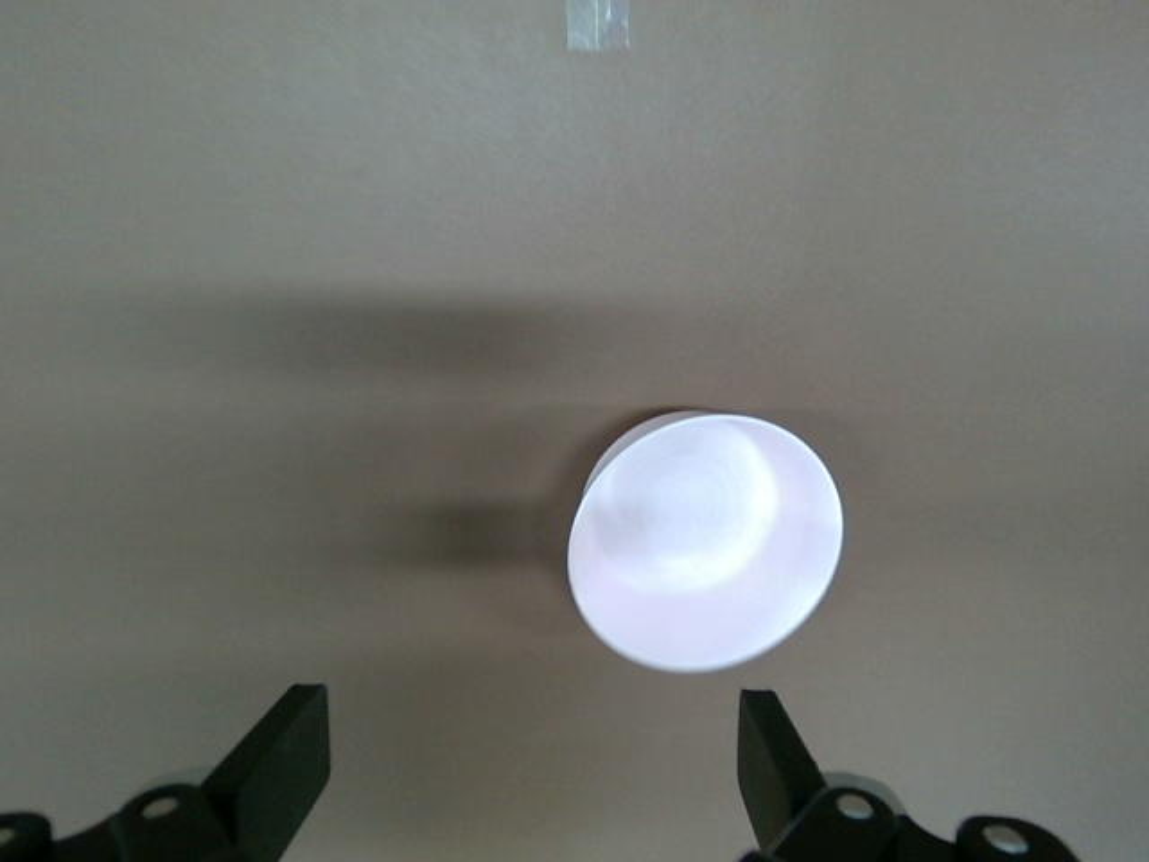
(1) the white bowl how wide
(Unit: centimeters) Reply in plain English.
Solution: The white bowl is approximately 12.7 cm in width.
